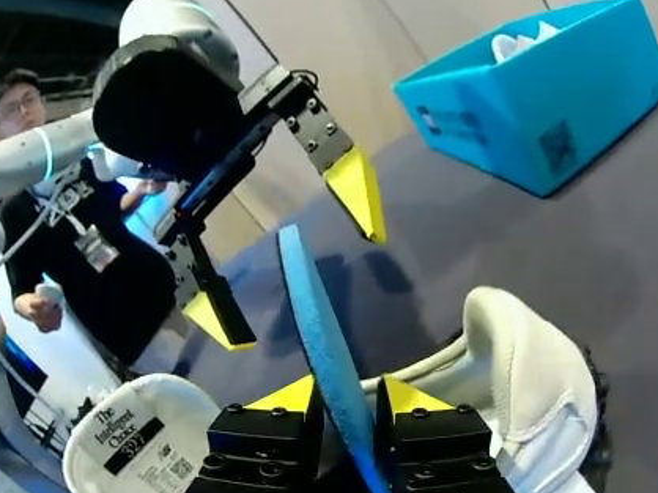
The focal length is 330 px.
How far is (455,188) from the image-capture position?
416 millimetres

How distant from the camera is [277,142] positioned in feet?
5.413

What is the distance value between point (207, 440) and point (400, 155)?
26.15 inches

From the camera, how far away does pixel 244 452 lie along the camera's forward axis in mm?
72

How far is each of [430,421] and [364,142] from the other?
5.293 ft

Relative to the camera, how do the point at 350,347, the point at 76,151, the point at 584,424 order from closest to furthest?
the point at 584,424
the point at 350,347
the point at 76,151

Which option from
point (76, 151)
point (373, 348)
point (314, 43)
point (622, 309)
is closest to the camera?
point (622, 309)

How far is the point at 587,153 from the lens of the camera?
25.8cm

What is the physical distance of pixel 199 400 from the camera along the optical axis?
0.396ft

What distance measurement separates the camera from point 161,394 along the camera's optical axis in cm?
11.6

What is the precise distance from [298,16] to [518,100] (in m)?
1.504

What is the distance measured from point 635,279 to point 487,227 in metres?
0.171

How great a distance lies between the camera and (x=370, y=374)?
26.3 centimetres

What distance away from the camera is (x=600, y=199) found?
0.224 meters

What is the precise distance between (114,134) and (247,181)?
179.8cm

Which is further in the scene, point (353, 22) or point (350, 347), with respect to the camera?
point (353, 22)

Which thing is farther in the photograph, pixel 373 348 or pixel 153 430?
pixel 373 348

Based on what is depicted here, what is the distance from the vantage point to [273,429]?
7.6cm

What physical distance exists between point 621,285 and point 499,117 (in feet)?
0.623

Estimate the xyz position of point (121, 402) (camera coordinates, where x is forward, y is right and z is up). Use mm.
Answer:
(108, -88, -64)

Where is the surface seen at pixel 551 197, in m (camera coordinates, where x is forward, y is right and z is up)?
(0.274, 0.220, 0.050)

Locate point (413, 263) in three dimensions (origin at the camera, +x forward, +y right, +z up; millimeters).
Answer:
(351, 91, -19)
